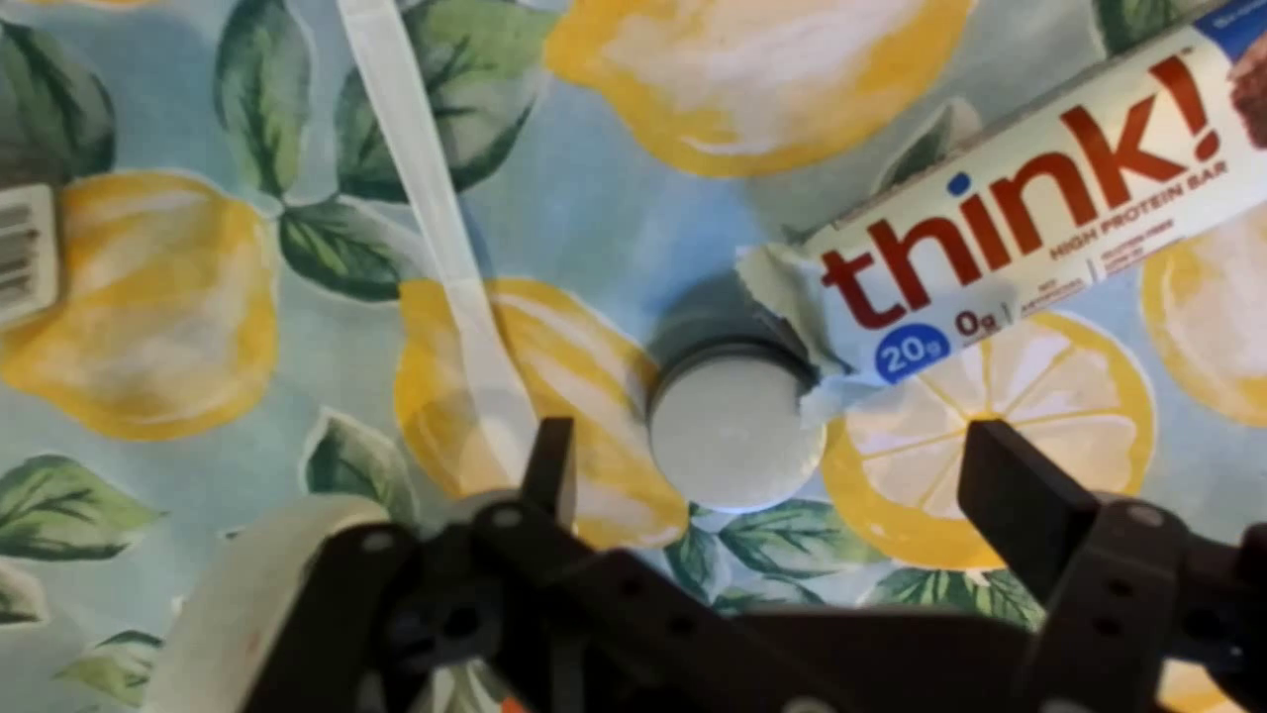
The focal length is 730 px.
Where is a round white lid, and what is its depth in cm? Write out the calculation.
Pixel: (736, 431)
Edges: (723, 336), (748, 510)
Size in pixels = √((748 − 723)² + (510 − 336)²) = 176 px
Real size ≈ 4.5 cm
Distance = focal length × real size ÷ size in pixels = 730 × 4.5 ÷ 176 = 18.7 cm
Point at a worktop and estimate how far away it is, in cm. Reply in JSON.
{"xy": [634, 217], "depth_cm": 16.5}
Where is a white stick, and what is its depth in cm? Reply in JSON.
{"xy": [436, 199], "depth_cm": 16.7}
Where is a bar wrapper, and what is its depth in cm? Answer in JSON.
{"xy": [1028, 199], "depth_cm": 13.7}
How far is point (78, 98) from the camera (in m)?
0.164
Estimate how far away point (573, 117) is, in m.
0.158
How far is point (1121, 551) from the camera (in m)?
0.101
